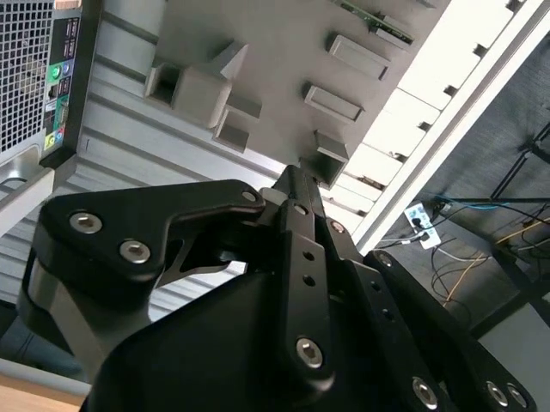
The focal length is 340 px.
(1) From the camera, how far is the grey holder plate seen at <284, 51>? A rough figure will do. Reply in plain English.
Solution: I'd estimate 0.31 m.
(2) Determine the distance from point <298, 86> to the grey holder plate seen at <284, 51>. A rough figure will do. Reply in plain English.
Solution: About 0.03 m apart.
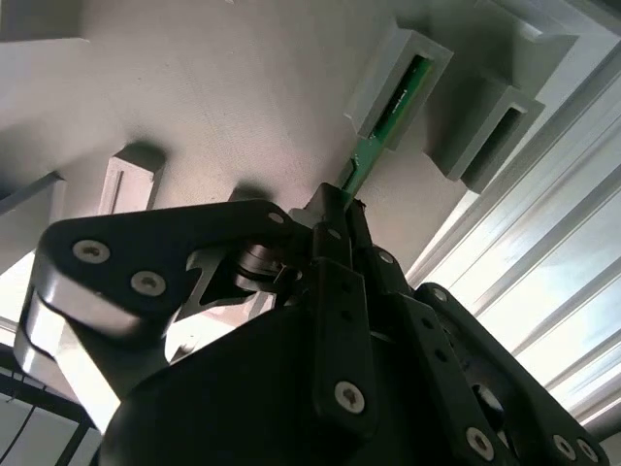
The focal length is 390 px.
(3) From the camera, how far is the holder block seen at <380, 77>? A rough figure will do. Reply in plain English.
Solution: I'd estimate 0.13 m.
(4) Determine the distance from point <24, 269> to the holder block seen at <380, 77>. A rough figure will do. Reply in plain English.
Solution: About 0.20 m apart.
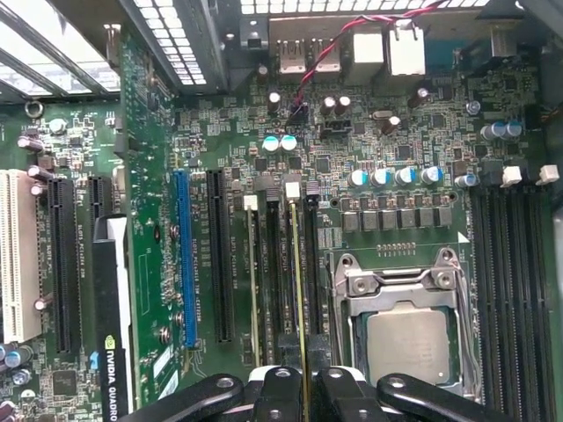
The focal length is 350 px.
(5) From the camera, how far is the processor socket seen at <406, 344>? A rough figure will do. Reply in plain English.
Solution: I'd estimate 0.18 m.
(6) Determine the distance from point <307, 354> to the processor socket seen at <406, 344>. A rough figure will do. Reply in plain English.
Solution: About 0.07 m apart.
